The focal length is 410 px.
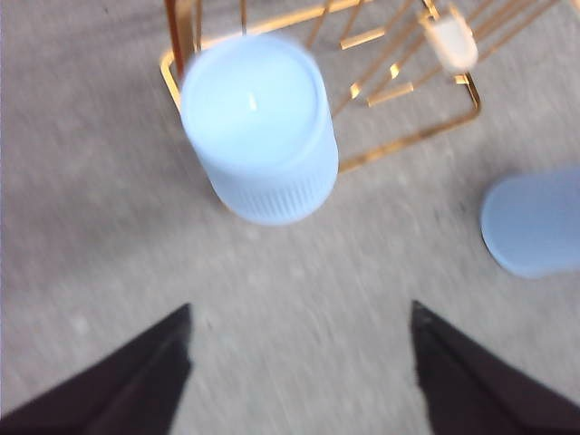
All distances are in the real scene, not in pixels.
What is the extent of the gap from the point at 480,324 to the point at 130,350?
29.7cm

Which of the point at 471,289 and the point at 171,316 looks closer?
the point at 171,316

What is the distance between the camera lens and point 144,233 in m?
0.287

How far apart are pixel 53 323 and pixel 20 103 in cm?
15.2

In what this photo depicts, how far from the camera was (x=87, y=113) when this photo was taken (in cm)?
29.2

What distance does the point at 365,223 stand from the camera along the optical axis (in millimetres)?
320

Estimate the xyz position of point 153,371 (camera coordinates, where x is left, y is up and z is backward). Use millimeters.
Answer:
(34, -35, -94)

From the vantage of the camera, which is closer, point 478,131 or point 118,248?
point 118,248

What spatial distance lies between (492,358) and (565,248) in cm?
23.0

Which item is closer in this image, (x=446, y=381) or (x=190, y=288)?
(x=446, y=381)

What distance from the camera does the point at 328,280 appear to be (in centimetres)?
30.8

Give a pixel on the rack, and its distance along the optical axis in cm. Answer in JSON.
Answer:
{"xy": [412, 138], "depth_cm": 33.8}

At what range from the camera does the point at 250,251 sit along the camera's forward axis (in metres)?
0.300

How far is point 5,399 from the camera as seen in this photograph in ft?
0.841

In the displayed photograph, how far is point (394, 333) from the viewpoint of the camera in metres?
0.312

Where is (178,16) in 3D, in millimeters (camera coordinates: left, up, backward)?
(50, 82, -169)

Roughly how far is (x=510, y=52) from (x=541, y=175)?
13.2 cm

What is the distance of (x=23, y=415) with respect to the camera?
0.234 ft
